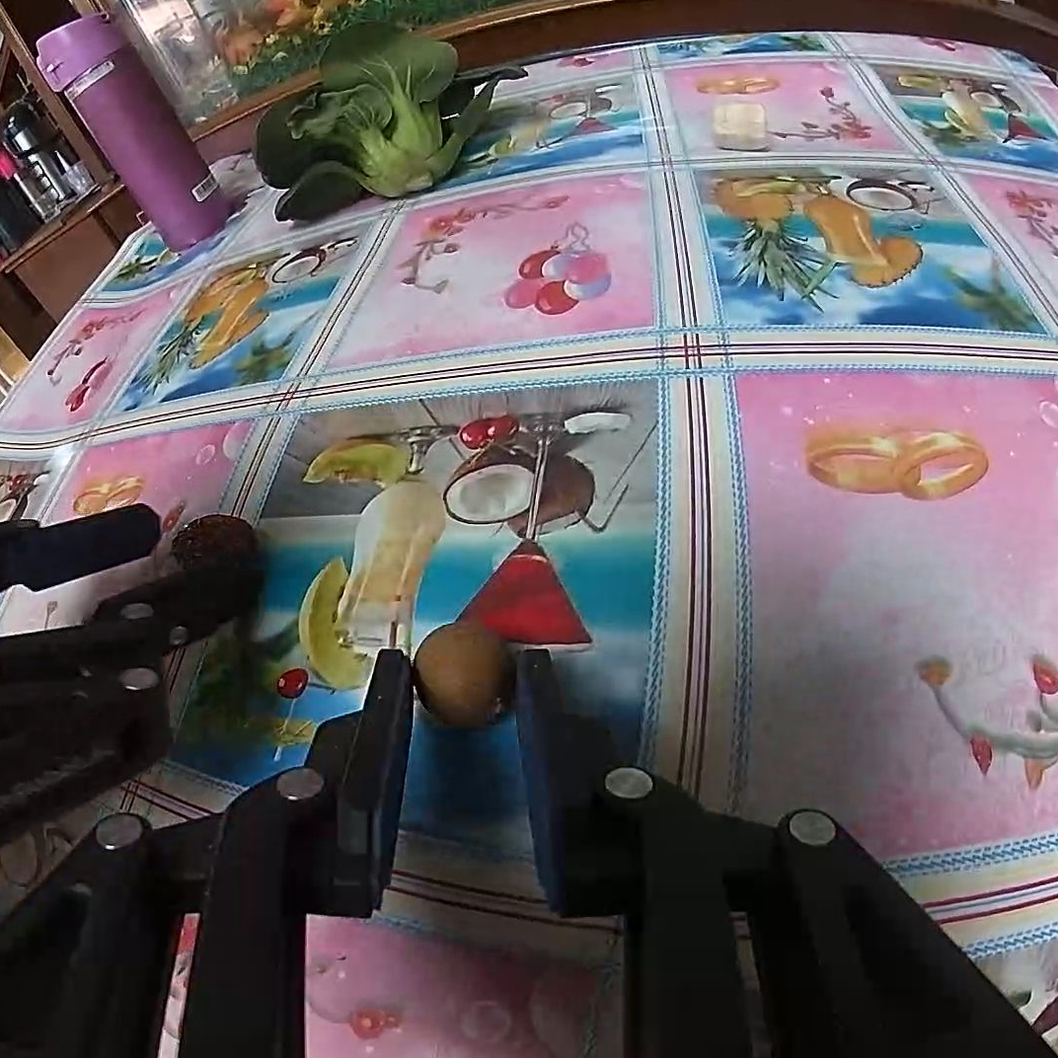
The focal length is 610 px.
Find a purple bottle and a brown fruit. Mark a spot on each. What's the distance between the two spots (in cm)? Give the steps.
Purple bottle: at (88, 58), depth ≈ 27.4 cm
Brown fruit: at (461, 664), depth ≈ 11.5 cm
Difference across the image ≈ 43.3 cm
Depth difference = 27.4 - 11.5 = 15.9 cm
Straight-line distance = √(difference across the image² + depth difference²) = √(43.3² + 15.9²) = 46.1 cm
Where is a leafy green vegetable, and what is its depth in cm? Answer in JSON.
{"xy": [390, 116], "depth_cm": 26.8}
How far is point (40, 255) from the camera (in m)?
1.181
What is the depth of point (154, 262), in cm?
42.2
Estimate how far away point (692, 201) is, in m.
0.218
